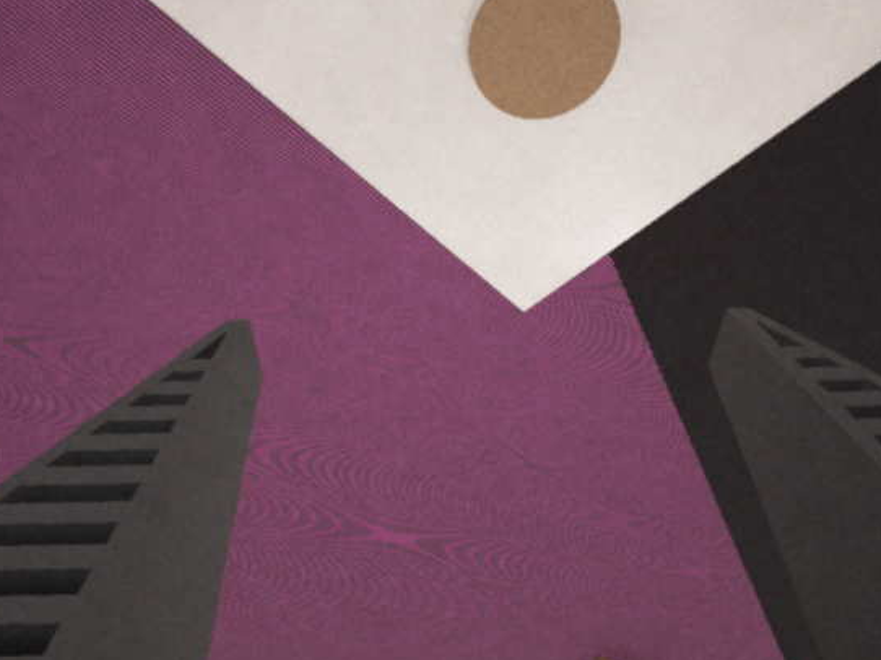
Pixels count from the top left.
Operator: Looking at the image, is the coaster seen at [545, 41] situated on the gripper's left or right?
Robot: Right
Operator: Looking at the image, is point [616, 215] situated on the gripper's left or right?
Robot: Right
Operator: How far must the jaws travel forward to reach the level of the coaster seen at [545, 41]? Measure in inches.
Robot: 13.8 in
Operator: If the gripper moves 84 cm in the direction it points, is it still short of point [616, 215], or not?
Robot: Nope
